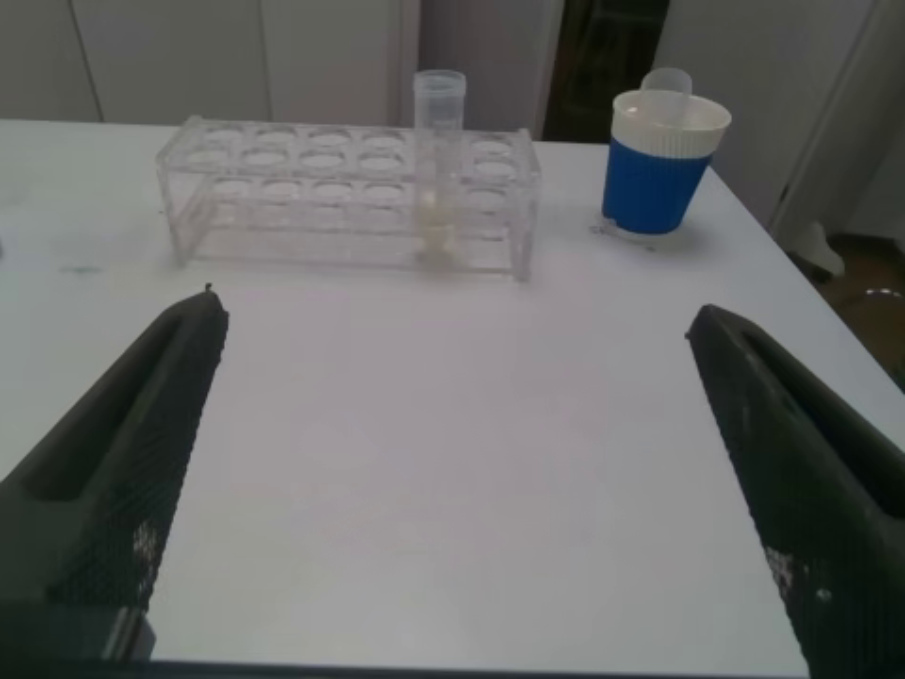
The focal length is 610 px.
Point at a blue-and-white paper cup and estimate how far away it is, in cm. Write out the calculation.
Location: (660, 149)
Edges: (657, 235), (674, 93)
Size in the image = √((674 - 657)² + (235 - 93)²) = 143 px
Actual size ≈ 9.8 cm
Depth = focal length · actual size / size in the image = 610 · 9.8 / 143 = 41.8 cm
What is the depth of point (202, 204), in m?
0.41
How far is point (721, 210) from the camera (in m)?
0.50
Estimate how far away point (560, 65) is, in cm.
266.0
